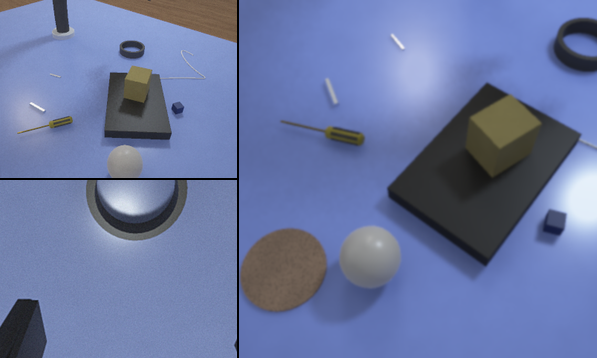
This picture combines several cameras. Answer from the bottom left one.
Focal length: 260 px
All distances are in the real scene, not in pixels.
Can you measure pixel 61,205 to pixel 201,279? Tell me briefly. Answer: Looks like 18.5 centimetres.
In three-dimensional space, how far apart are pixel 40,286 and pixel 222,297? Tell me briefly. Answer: approx 23.3 centimetres
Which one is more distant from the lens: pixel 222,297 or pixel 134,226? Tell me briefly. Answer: Pixel 222,297 is further away.
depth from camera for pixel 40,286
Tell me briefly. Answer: 33.6 centimetres.
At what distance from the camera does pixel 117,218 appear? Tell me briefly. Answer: Close to 28.2 centimetres.
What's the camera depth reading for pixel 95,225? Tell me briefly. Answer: That's 28.7 centimetres.
